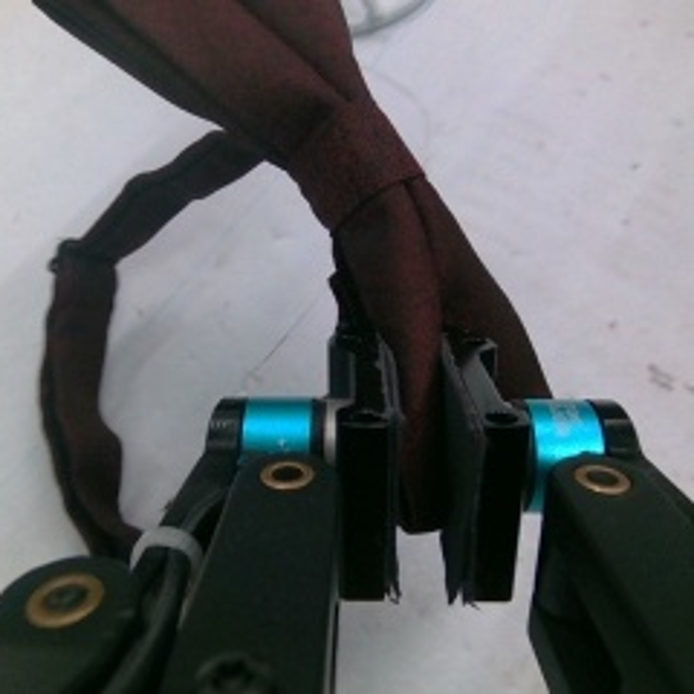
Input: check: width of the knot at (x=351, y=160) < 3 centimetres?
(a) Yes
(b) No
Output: (a) Yes
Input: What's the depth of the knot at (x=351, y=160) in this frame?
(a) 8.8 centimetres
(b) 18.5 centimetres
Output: (a) 8.8 centimetres
